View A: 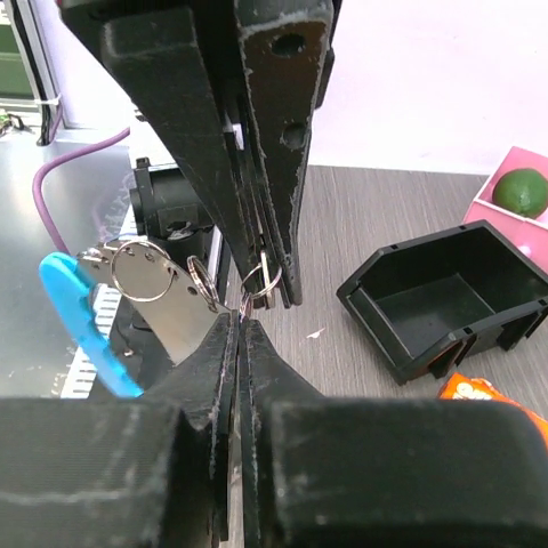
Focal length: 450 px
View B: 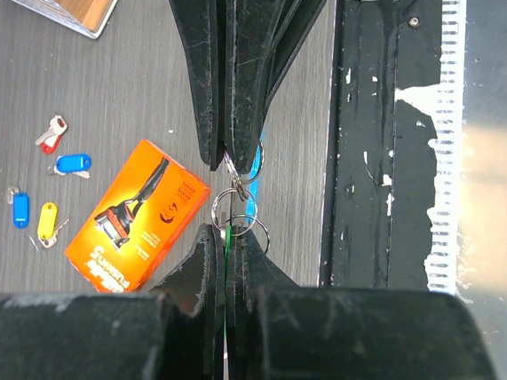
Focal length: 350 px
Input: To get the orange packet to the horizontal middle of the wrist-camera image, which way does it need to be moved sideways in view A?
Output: Left.
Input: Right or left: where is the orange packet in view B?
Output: Left.
